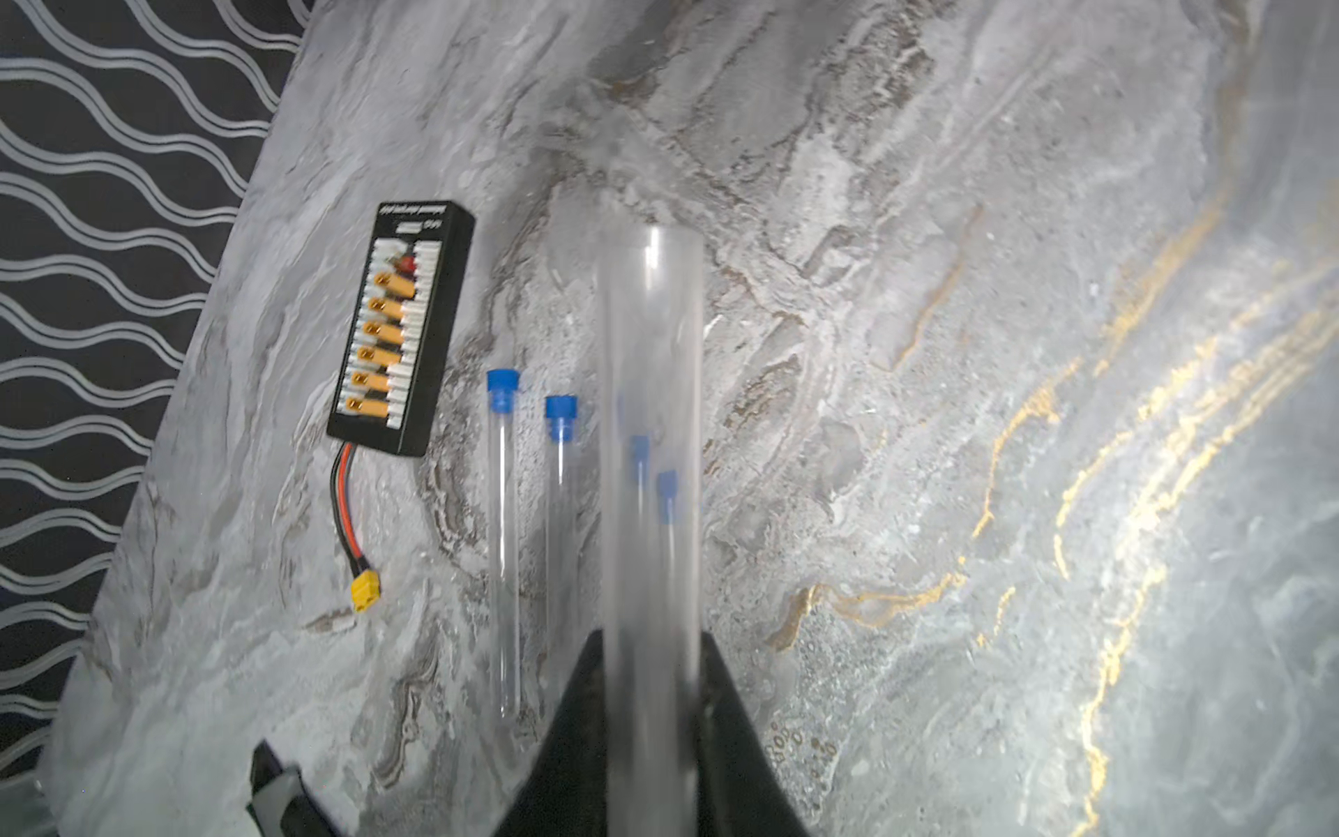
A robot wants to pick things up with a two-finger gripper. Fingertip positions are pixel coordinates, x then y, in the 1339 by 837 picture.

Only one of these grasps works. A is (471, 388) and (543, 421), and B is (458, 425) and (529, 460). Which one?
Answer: A

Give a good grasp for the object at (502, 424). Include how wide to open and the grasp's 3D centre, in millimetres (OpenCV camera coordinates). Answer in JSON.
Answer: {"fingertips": [[485, 470], [527, 333]], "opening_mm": 72, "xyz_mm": [-83, 3, 252]}

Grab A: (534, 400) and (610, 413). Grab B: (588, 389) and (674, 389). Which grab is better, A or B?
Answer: A

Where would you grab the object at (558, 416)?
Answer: [[541, 419], [598, 421]]

